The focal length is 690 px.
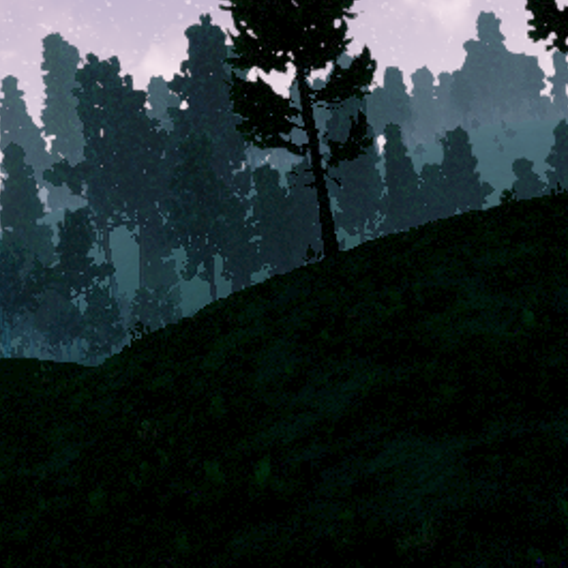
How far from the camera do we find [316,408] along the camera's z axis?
1115 centimetres

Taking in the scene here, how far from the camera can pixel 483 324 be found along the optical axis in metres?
11.3

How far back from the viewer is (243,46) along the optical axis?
2235cm

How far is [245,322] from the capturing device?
18165 mm

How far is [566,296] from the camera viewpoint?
11.0 meters

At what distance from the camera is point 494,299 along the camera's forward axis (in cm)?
1222

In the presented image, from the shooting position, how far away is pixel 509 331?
1048 cm

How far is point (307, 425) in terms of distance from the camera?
10513mm
